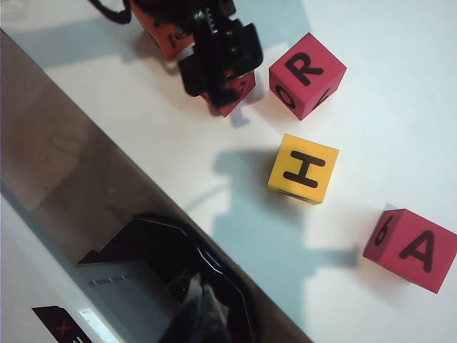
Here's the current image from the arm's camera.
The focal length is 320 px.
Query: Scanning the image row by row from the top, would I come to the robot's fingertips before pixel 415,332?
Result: yes
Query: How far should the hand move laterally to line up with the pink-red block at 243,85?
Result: 15 millimetres right
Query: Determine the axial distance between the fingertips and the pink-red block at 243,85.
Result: 264 millimetres
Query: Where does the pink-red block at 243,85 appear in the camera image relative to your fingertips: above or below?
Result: above
